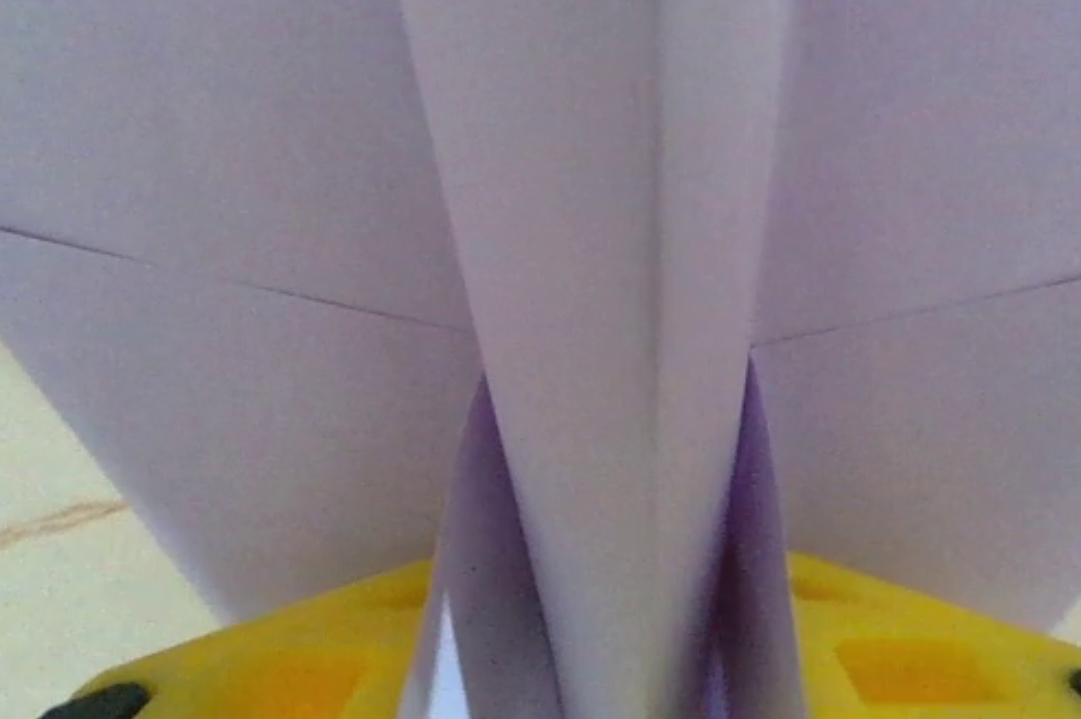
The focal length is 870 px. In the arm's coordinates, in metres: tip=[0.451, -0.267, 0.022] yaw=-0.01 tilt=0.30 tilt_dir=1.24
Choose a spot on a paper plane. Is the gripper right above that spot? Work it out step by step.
Paper plane: at (590, 183)
Going straight down, the gripper lands at: (605, 589)
Gap right in the picture ≈ -0.001 m
Gap up in the picture ≈ 0.045 m
Picture right, in the arm's axes = (cos(yaw), sin(yaw)) = (cos(-0.01), sin(-0.01)) = (1.000, -0.010)
Picture up, in the arm's axes = (-sin(yaw), cos(yaw)) = (0.010, 1.000)
Move = gap right · picture right + gap up · picture up = -0.001 · (1.000, -0.010) + 0.045 · (0.010, 1.000) = (-0.001, 0.045) m
Target = tip + move = (0.451, -0.267) + (-0.001, 0.045) = (0.450, -0.222) m
Distance to move = √((-0.001)² + 0.045²) = 0.045 m
Lined up (within 0.02 m)? 0.045 ≥ 0.02, so no
